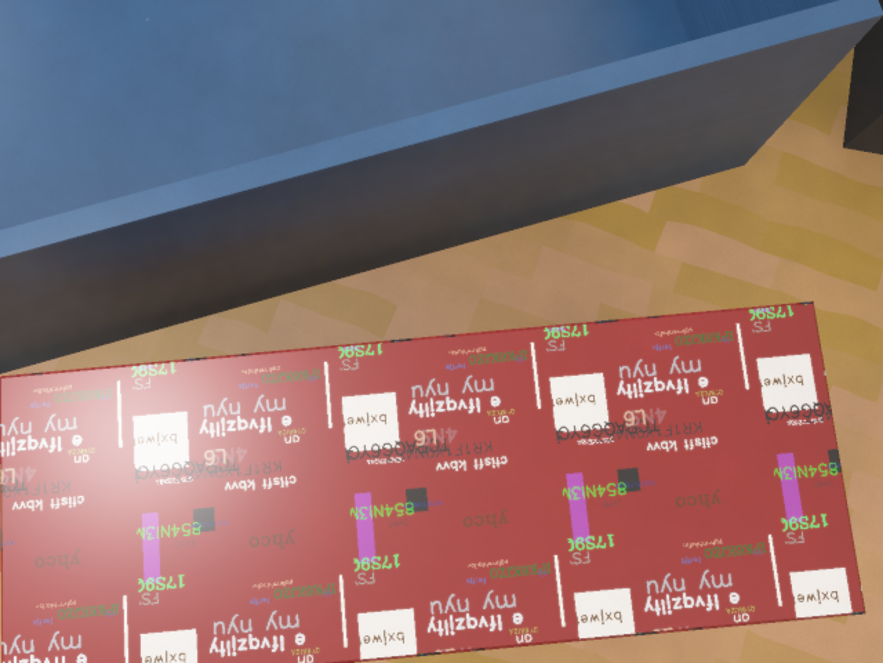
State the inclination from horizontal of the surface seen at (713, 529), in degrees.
About 0 deg
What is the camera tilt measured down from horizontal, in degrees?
About 80 deg
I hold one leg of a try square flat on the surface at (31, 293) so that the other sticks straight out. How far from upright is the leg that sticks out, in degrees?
About 90 deg
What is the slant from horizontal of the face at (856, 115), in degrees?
About 90 deg
